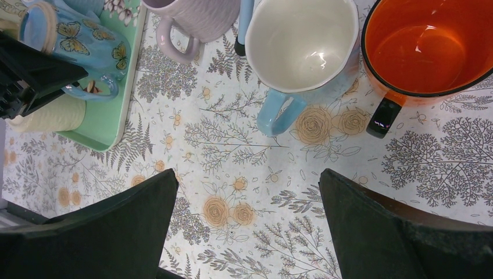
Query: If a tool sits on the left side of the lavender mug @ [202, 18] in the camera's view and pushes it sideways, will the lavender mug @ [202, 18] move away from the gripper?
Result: No
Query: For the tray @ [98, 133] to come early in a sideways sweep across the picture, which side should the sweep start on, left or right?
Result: Left
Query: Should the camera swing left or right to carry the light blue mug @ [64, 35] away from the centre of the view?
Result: Right
